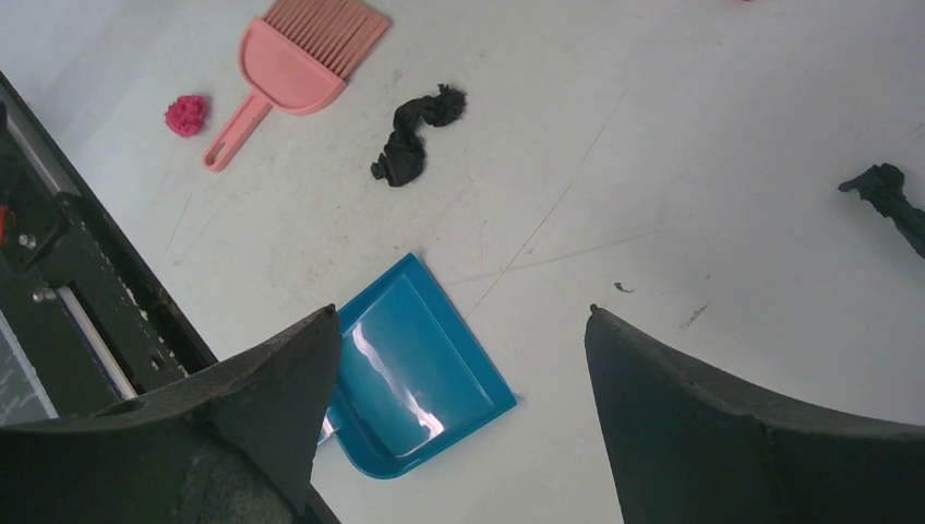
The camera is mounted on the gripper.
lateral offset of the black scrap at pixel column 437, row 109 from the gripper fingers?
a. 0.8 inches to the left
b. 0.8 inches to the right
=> a
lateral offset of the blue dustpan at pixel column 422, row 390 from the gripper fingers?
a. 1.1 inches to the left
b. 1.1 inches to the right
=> a
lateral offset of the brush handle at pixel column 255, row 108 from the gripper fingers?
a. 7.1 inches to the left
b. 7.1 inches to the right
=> a
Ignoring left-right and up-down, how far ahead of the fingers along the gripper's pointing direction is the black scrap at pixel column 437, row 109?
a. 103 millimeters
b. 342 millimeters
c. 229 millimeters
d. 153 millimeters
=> c
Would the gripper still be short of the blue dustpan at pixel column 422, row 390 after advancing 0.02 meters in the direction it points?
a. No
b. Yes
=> b
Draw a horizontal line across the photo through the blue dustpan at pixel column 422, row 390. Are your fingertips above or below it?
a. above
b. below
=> a
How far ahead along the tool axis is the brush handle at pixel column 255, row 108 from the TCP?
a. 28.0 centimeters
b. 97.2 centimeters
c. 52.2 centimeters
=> a
